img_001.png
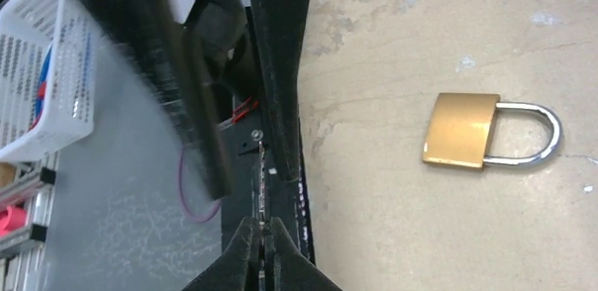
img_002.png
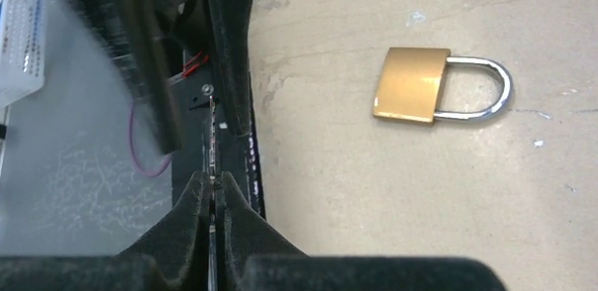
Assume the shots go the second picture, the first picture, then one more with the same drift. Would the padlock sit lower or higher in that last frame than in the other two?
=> lower
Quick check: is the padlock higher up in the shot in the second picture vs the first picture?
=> yes
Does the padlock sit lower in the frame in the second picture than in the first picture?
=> no
